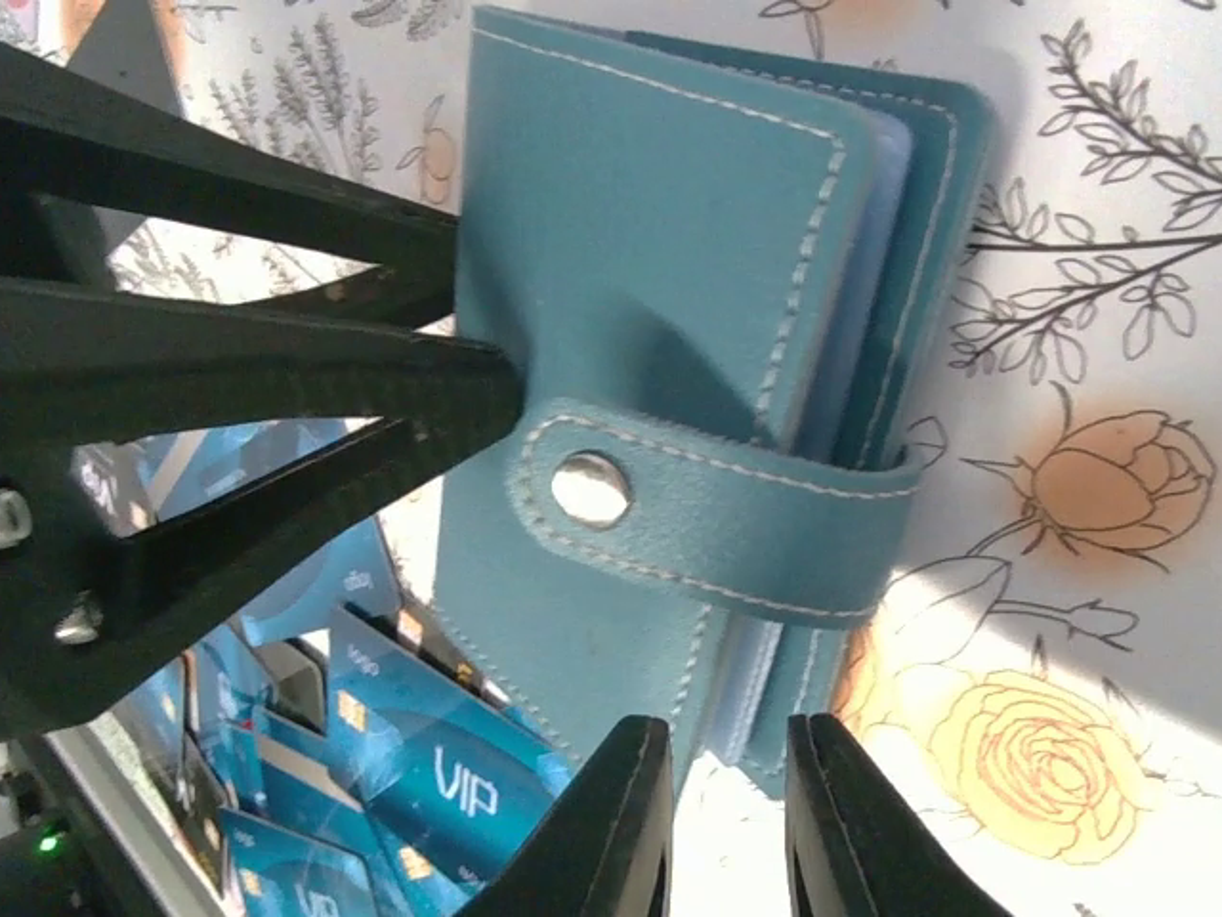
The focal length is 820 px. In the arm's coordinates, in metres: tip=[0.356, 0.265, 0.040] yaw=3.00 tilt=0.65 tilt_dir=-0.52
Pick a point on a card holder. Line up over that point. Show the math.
Card holder: at (671, 167)
Going straight down, the gripper lands at: (837, 681)
Offset right in the image ≈ -0.015 m
Offset up in the image ≈ 0.068 m
Image right, in the arm's axes = (cos(yaw), sin(yaw)) = (cos(3.00), sin(3.00)) = (-0.990, 0.141)
Image up, in the arm's axes = (-sin(yaw), cos(yaw)) = (-0.141, -0.990)
Move = offset right × image right + offset up × image up = -0.015 × (-0.990, 0.141) + 0.068 × (-0.141, -0.990) = (0.005, -0.069) m
Goal = tip + move = (0.356, 0.265) + (0.005, -0.069) = (0.361, 0.196) m
Distance to move = √(0.005² + (-0.069)²) = 0.069 m
Already lined up (within 0.02 m)? 0.069 ≥ 0.02, so no
